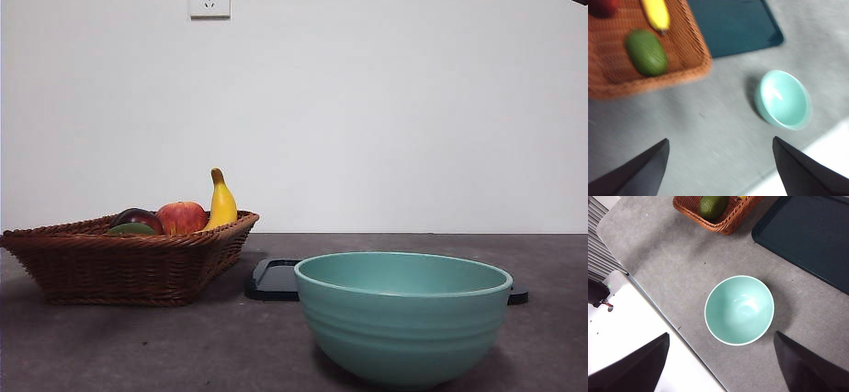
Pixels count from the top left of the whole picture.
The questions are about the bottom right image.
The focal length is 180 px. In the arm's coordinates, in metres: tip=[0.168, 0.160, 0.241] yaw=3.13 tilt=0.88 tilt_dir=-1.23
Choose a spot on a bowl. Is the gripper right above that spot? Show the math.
Bowl: at (739, 310)
Going straight down, the gripper lands at: (772, 363)
Gap right in the picture ≈ -0.051 m
Gap up in the picture ≈ 0.096 m
Picture right, in the arm's axes = (cos(yaw), sin(yaw)) = (cos(3.13), sin(3.13)) = (-1.000, 0.012)
Picture up, in the arm's axes = (-sin(yaw), cos(yaw)) = (-0.012, -1.000)
Move = gap right · picture right + gap up · picture up = -0.051 · (-1.000, 0.012) + 0.096 · (-0.012, -1.000) = (0.050, -0.097) m
New position = tip + move = (0.168, 0.160) + (0.050, -0.097) = (0.218, 0.063) m
Distance to move = √(0.050² + (-0.097)²) = 0.109 m
Lined up (within 0.02 m)? 0.109 ≥ 0.02, so no
